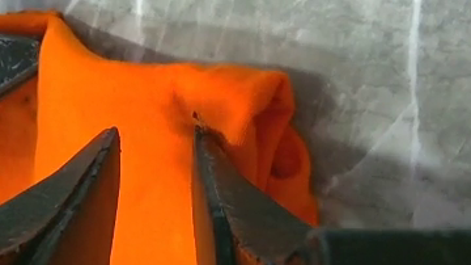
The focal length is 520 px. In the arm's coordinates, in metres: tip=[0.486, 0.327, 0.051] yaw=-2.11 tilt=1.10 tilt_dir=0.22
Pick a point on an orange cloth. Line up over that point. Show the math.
Orange cloth: at (135, 89)
Spot straight below the gripper: (181, 137)
Offset right in the image: about -0.020 m
Offset up in the image: about 0.012 m
Image right, in the arm's axes = (cos(yaw), sin(yaw)) = (cos(-2.11), sin(-2.11)) = (-0.513, -0.858)
Image up, in the arm's axes = (-sin(yaw), cos(yaw)) = (0.858, -0.513)
Move = offset right * image right + offset up * image up = -0.020 * (-0.513, -0.858) + 0.012 * (0.858, -0.513) = (0.021, 0.011) m
New position = tip + move = (0.486, 0.327) + (0.021, 0.011) = (0.507, 0.338) m
Distance to move = sqrt(0.021^2 + 0.011^2) = 0.024 m
Lined up already (within 0.02 m)? 0.024 >= 0.02, so no
